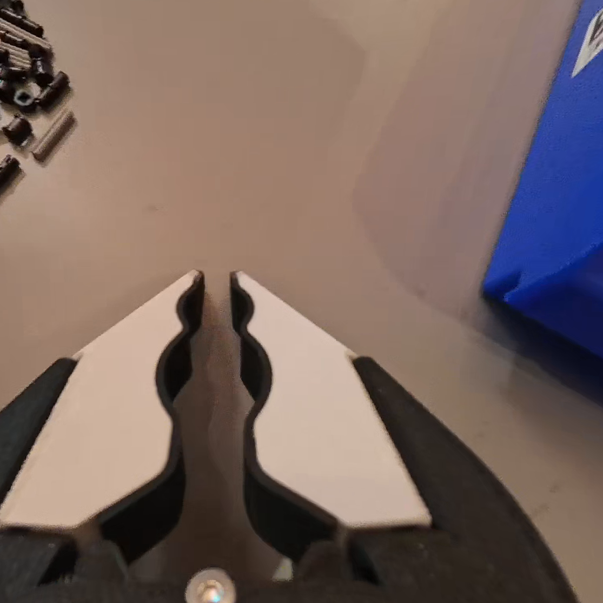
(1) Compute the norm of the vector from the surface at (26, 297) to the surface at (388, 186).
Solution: 5.9 inches
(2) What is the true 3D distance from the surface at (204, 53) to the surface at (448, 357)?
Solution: 6.3 inches
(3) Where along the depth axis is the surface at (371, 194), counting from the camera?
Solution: 7.5 inches
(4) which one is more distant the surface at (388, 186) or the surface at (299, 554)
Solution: The surface at (388, 186)
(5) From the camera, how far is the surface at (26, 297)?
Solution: 5.2 inches
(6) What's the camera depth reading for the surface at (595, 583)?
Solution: 6.6 inches
